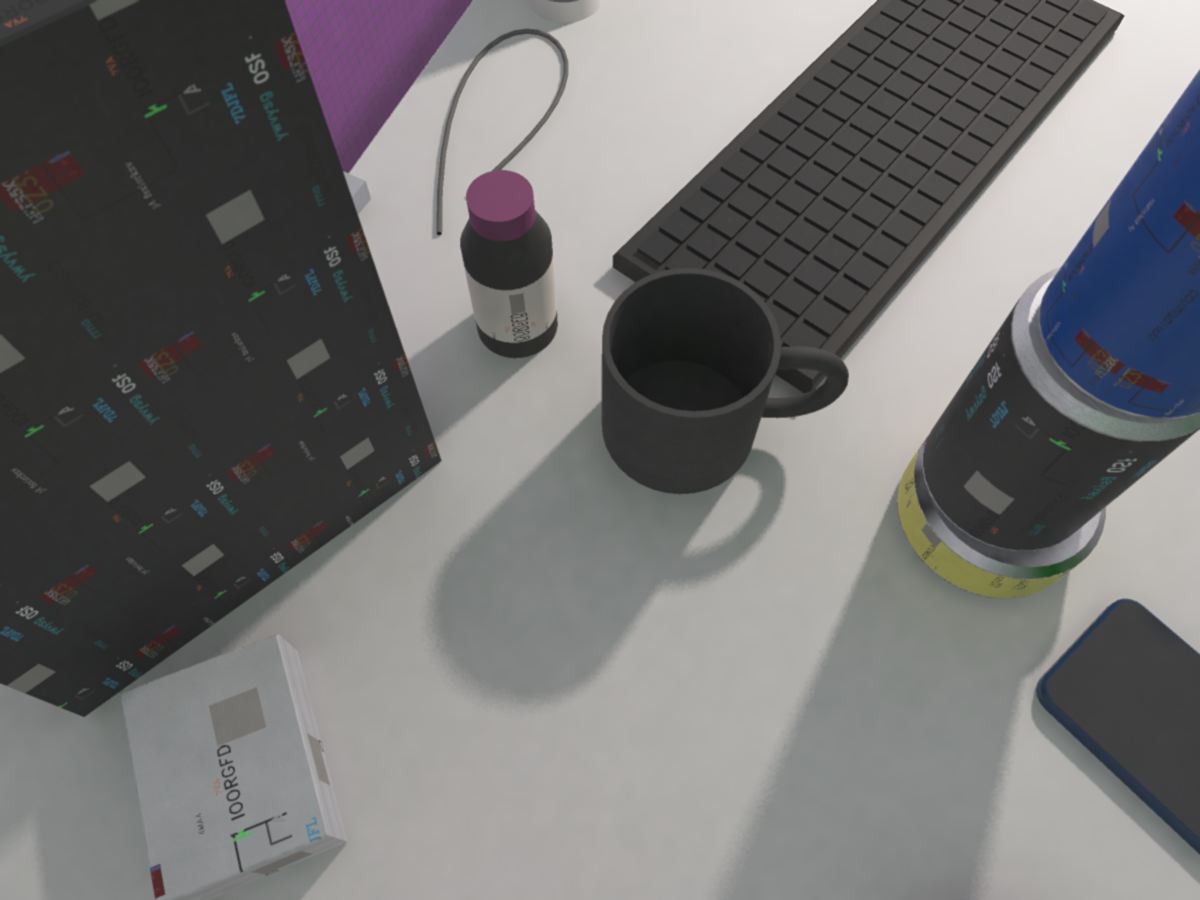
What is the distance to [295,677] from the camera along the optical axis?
1.285 feet

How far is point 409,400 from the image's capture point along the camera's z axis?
0.40 meters

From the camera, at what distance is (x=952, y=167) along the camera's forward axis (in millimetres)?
525

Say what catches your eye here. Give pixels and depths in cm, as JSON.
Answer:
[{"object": "bottle", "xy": [509, 265], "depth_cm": 42.3}]

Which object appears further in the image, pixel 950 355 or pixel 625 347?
pixel 950 355

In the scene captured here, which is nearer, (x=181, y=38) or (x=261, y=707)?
(x=181, y=38)

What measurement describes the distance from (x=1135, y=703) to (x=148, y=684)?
41.5 cm

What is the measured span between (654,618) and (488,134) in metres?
0.32

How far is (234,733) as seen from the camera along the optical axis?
370 millimetres

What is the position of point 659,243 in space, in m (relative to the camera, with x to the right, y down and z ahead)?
(0.032, -0.112, 0.500)

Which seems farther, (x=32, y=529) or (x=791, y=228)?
(x=791, y=228)

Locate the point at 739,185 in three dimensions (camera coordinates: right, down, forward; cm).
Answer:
(7.9, -14.9, 52.1)

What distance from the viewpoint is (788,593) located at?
42.8cm

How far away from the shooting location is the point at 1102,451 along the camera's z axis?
12.41 inches

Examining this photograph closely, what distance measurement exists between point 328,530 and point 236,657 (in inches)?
2.83

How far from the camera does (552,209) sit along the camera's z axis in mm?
533

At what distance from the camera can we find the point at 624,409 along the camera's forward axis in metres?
0.40

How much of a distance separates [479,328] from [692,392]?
0.12 metres
